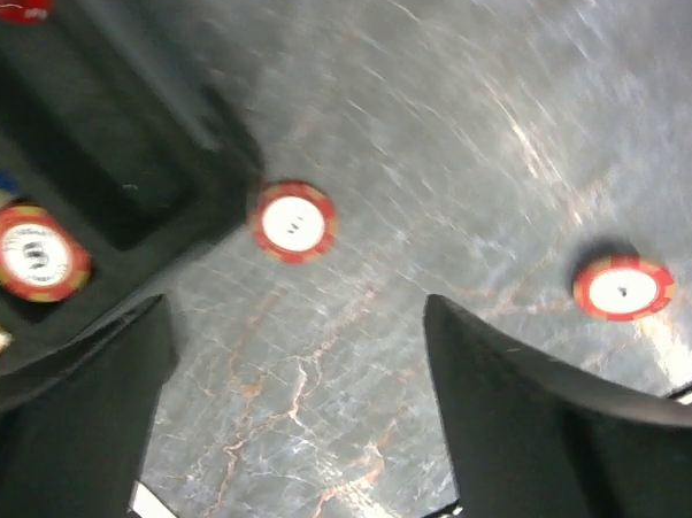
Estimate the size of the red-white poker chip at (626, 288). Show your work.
Physical size ~ 4.7 cm
Opposite edges: (574, 288), (675, 288)
Size in pixels = 675 - 574 = 101 px
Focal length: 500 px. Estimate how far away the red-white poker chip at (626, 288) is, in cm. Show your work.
Distance = focal length * physical size / size in pixels = 500 * 4.7 / 101 = 23.3 cm
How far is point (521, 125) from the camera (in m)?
0.209
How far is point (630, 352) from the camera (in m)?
0.248
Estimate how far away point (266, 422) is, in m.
0.280
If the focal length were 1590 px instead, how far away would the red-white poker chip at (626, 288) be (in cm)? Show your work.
Distance = focal length * physical size / size in pixels = 1590 * 4.7 / 101 = 74.0 cm
